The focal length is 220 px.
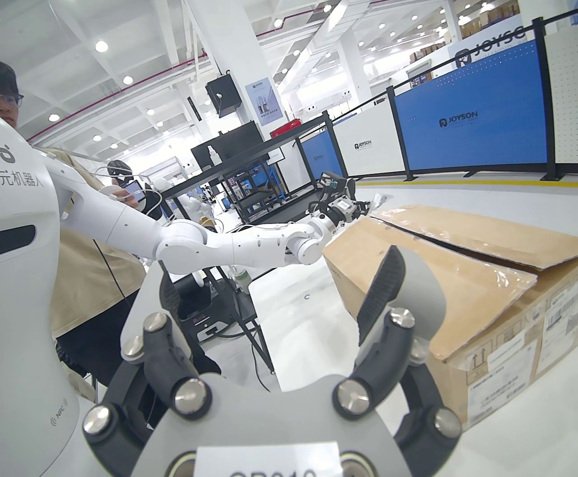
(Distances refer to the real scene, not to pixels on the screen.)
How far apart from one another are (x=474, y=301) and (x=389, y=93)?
312.7cm

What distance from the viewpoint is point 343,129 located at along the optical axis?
3.44 metres

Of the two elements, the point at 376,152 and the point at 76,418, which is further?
the point at 376,152

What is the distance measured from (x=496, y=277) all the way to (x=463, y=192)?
236.9 cm

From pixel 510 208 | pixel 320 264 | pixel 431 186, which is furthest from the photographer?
pixel 431 186

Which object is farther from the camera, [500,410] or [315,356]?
[315,356]

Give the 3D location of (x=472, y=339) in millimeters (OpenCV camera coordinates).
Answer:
(176, 85, 193)

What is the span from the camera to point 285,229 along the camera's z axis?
588mm

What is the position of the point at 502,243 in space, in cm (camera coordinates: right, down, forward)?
(27.8, -0.5, 25.6)

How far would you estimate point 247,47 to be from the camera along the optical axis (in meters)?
3.48

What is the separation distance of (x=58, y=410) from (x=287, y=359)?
1.205ft

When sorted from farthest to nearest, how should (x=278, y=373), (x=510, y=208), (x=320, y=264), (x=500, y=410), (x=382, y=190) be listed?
(x=382, y=190), (x=510, y=208), (x=320, y=264), (x=278, y=373), (x=500, y=410)

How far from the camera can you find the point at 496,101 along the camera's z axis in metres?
1.63

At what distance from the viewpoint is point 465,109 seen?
1.88 metres

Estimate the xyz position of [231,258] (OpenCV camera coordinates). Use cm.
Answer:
(-12.4, 3.4, 54.6)

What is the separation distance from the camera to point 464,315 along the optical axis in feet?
0.69

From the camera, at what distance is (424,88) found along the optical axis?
2.11 m

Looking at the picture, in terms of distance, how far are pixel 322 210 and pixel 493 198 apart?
2012 millimetres

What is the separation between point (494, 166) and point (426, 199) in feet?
2.32

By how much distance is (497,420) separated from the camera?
247 millimetres

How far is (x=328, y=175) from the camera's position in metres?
0.54

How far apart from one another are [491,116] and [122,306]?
9.619 feet

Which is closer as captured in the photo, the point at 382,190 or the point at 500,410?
the point at 500,410
